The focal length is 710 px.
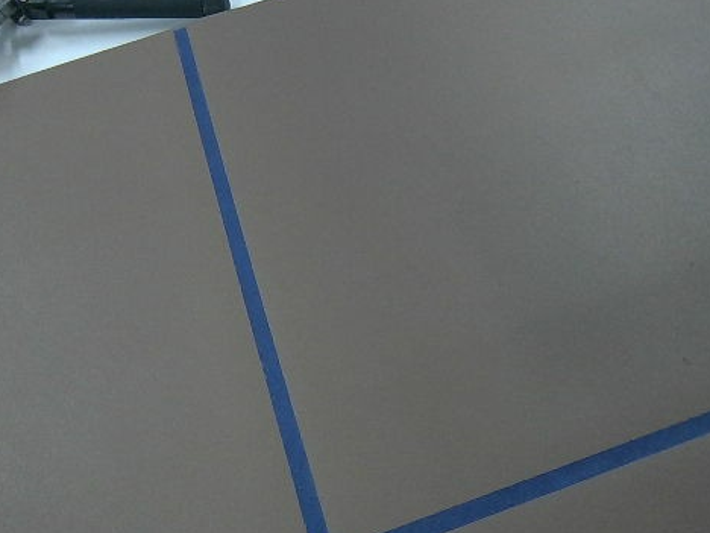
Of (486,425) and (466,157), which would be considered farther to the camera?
(466,157)

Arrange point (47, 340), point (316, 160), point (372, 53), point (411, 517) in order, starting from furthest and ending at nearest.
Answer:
1. point (372, 53)
2. point (316, 160)
3. point (47, 340)
4. point (411, 517)

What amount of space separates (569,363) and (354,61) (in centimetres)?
26.0

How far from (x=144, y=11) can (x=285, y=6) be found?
0.668 ft

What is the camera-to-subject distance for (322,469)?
357 mm

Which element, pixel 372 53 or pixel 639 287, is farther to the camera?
pixel 372 53

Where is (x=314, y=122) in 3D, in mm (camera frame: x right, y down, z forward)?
(-27, -96, 474)

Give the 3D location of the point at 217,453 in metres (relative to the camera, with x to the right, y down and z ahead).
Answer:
(-0.072, 0.098, 0.369)

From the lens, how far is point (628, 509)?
32.7 cm

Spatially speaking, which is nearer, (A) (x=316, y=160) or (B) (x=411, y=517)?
(B) (x=411, y=517)

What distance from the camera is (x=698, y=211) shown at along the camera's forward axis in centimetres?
40.1

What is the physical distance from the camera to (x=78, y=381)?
401 mm

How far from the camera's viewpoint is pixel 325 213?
436 mm

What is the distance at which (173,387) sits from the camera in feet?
1.282

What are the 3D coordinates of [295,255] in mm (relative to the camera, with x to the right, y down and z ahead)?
(-36, -6, 424)

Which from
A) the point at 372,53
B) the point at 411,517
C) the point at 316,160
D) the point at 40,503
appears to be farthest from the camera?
the point at 372,53

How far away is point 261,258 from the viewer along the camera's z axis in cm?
42.6

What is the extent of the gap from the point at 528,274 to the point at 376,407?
0.376ft

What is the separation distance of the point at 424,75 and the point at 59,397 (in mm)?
305

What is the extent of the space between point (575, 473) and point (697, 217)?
0.550 feet

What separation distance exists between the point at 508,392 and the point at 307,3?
0.332 metres

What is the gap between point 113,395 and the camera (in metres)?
0.394

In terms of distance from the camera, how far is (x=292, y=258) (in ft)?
1.387
